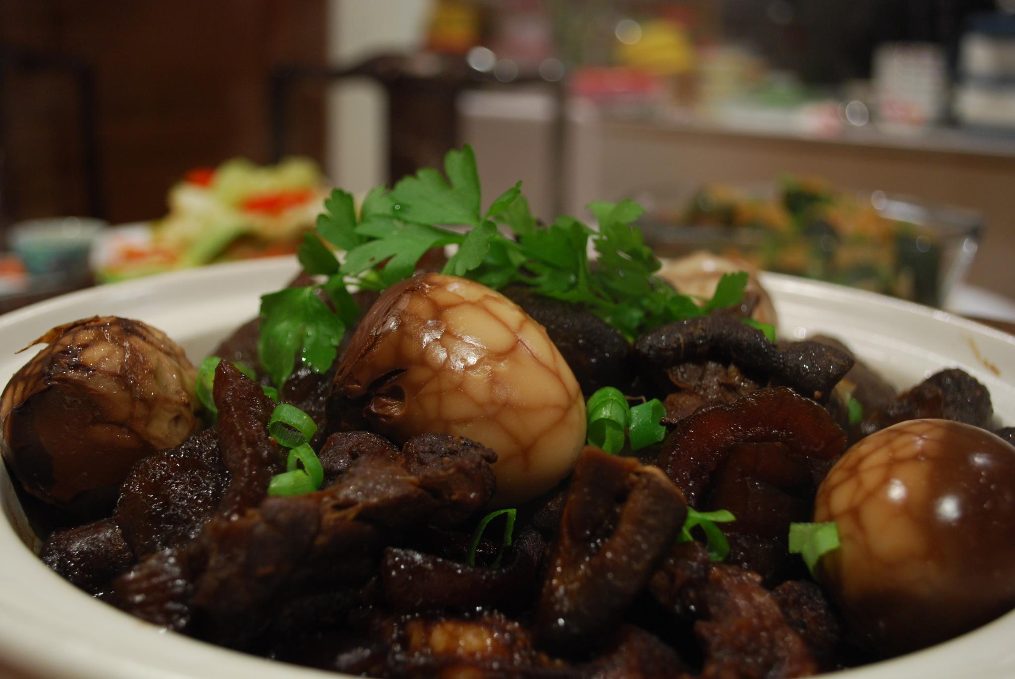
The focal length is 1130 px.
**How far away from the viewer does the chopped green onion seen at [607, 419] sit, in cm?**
26.6 cm

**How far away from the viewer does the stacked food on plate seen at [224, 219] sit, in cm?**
60.3 cm

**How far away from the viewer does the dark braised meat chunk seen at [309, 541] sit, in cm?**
23.0 cm

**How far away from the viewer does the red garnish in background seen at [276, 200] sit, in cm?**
61.9 cm

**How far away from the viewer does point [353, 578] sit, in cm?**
24.0 cm

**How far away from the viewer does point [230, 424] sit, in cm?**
25.4 cm

